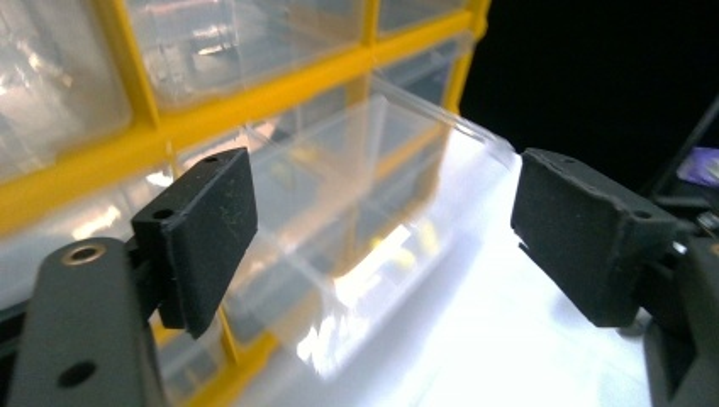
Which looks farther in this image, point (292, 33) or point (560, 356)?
point (560, 356)

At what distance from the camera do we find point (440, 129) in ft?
0.648

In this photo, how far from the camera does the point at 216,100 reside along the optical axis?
14.7 centimetres

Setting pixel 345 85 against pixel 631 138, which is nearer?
pixel 345 85

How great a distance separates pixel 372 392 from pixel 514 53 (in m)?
1.074

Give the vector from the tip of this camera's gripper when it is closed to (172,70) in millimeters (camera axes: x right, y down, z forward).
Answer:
(-71, -43, 22)

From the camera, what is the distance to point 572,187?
0.088 meters

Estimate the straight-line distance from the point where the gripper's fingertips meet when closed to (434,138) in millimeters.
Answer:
106

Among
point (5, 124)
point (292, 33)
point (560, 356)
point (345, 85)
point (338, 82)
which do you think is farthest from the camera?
point (560, 356)

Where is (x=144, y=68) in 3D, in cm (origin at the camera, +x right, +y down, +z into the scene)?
(-6.9, -4.3, 11.7)

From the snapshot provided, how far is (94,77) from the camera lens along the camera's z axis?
11.2 cm

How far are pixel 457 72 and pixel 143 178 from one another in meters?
0.255

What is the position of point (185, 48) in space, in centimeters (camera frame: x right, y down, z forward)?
(-6.2, -5.5, 13.0)

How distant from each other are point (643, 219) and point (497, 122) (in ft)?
4.010

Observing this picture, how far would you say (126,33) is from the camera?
0.354ft

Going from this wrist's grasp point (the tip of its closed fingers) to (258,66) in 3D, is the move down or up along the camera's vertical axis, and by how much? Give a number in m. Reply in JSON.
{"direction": "up", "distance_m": 0.054}

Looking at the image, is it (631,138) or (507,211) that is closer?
(507,211)

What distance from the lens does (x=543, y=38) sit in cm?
100.1

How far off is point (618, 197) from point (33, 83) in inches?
6.01

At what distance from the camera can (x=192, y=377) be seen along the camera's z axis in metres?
0.244

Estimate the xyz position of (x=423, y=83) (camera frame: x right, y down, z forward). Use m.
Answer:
(0.047, -0.088, 0.271)

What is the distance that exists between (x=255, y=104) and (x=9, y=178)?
8.3 centimetres

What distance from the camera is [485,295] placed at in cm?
34.9

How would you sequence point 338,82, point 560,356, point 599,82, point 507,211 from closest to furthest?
point 338,82
point 560,356
point 507,211
point 599,82

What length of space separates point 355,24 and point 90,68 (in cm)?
12.5

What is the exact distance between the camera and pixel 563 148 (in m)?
1.116

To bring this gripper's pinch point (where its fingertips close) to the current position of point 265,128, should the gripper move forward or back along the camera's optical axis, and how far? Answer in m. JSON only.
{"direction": "forward", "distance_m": 0.071}
